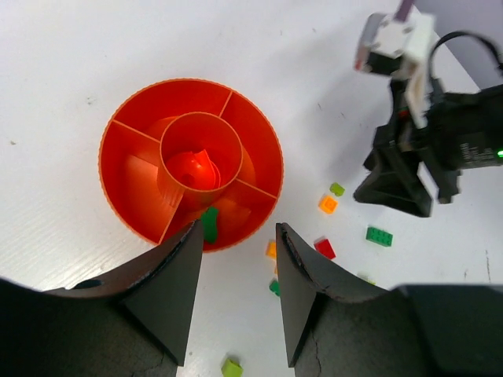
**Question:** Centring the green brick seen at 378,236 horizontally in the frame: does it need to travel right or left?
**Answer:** left

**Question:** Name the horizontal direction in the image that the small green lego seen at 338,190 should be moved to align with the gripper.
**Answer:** left

